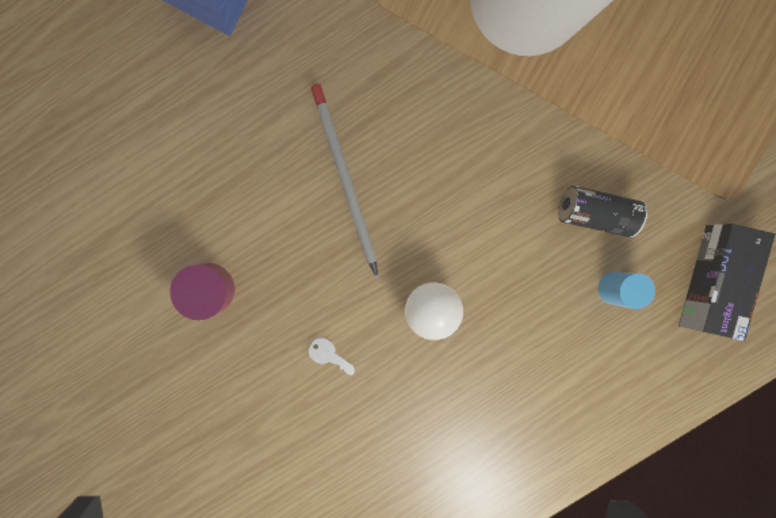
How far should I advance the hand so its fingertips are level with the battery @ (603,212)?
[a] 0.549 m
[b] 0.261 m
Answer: [b] 0.261 m
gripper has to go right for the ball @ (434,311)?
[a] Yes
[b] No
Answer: [a] Yes
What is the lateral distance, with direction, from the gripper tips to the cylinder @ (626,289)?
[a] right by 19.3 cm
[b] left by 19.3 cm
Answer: [a] right by 19.3 cm
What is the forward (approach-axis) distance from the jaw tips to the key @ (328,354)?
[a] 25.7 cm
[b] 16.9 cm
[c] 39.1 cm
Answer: [a] 25.7 cm
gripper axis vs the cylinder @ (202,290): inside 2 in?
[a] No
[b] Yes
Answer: [a] No
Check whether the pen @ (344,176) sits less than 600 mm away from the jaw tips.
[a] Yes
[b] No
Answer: [a] Yes
